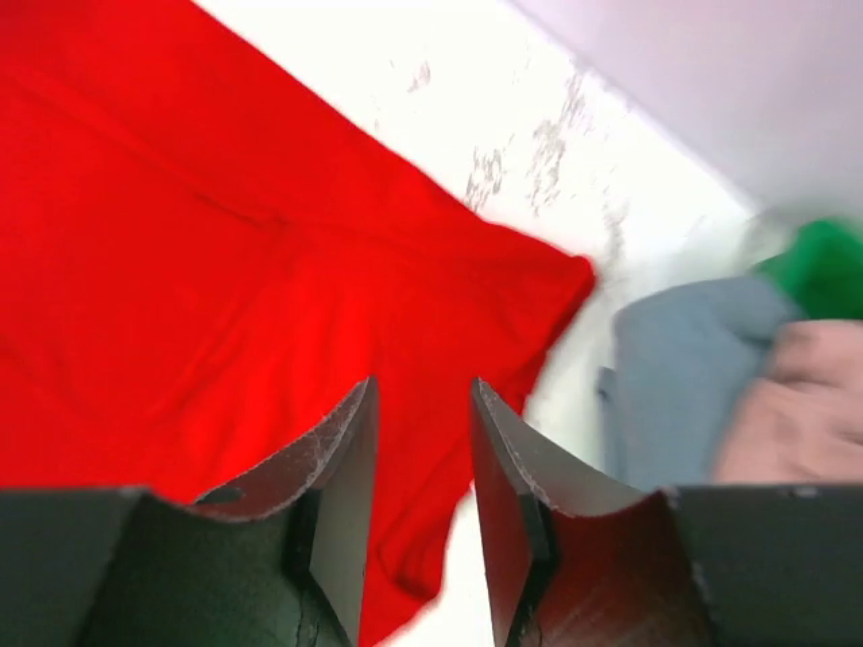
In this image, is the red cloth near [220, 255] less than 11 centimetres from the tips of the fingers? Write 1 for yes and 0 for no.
0
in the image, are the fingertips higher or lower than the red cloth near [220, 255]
lower
